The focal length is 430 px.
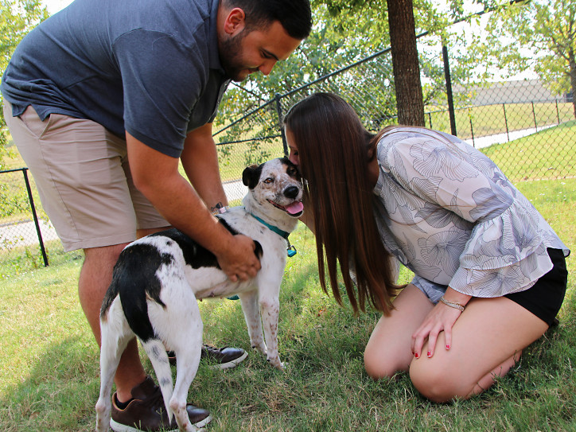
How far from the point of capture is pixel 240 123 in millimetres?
10661

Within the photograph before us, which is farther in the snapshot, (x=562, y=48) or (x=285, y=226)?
(x=562, y=48)

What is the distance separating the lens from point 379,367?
89.4 inches

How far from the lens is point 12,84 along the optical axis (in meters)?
2.04

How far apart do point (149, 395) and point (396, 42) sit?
11.9ft

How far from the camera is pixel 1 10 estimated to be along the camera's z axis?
11169mm

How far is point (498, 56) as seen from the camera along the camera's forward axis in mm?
9818

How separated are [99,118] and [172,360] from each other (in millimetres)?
1616

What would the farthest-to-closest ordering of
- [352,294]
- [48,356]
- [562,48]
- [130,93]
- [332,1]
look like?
1. [562,48]
2. [332,1]
3. [48,356]
4. [352,294]
5. [130,93]

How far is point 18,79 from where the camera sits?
2044 millimetres

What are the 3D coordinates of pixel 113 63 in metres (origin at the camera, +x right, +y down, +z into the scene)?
(-0.76, -0.67, 1.89)

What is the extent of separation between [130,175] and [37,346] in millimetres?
1920

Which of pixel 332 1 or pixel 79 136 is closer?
pixel 79 136

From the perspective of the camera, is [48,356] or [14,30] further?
[14,30]

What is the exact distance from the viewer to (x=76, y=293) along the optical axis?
496cm

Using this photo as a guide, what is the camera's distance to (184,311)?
6.66ft

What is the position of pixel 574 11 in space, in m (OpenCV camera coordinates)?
(6.30, -4.50, 9.49)

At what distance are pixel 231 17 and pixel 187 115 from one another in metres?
0.45

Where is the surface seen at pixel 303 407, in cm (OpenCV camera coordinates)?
(8, 93, 209)

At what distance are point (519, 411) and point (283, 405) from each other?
107 centimetres

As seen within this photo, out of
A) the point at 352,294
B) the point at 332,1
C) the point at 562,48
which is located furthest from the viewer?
the point at 562,48

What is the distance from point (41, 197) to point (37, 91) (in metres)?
0.52

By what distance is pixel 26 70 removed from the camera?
6.67ft
